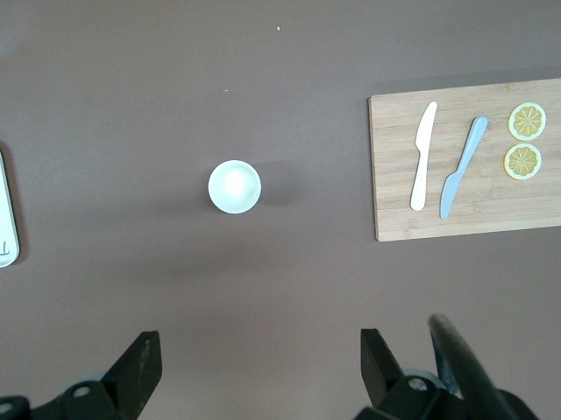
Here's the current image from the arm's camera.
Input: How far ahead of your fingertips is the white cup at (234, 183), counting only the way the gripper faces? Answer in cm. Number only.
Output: 35.3
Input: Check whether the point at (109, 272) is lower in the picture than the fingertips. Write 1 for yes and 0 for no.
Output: 0
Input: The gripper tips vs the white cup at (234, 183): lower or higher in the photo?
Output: lower
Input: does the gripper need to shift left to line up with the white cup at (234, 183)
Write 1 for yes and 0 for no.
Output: 1
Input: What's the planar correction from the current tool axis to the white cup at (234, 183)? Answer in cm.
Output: left 5.8, up 6.1
